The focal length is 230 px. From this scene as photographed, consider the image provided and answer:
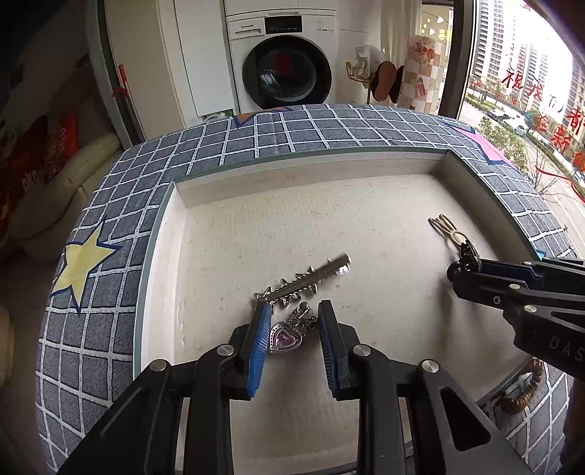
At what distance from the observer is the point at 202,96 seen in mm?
1018

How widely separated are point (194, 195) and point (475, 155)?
412 mm

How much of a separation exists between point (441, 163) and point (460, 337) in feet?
0.619

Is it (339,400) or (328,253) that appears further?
(328,253)

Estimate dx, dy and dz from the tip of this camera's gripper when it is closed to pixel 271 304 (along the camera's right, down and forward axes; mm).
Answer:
(-14, -2, 3)

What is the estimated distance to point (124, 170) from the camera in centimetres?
27.3

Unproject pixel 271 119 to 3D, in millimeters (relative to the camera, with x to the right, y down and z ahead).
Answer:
(-37, -207, 313)

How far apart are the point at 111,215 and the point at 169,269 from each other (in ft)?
0.531

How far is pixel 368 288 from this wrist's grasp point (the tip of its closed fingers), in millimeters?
49

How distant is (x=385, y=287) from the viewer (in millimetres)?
137

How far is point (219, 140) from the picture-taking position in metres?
0.285

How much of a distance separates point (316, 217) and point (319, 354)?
4.05 inches

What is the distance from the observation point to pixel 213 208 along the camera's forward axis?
0.190m

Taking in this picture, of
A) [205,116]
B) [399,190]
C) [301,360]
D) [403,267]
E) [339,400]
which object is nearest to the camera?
[339,400]

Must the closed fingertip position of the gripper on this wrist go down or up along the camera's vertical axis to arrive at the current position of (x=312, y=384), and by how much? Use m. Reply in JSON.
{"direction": "down", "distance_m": 0.038}

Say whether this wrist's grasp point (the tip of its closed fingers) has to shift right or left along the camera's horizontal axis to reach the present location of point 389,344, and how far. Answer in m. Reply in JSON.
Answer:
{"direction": "right", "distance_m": 0.055}

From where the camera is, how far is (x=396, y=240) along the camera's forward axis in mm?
159

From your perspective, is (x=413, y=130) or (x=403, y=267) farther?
(x=413, y=130)

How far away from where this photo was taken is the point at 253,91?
3.347ft

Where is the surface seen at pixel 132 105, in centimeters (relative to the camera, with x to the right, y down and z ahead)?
(-71.9, -64.0, 64.2)

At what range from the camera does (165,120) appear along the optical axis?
0.785 meters

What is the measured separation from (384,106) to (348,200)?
31.6 centimetres

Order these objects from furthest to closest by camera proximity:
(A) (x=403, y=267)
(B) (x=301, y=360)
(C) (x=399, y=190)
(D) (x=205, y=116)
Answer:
(D) (x=205, y=116)
(C) (x=399, y=190)
(A) (x=403, y=267)
(B) (x=301, y=360)

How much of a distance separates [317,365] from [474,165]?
339mm

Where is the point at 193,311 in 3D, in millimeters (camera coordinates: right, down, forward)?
(-67, 40, 135)

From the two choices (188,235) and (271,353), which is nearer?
(271,353)

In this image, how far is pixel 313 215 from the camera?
6.98 inches
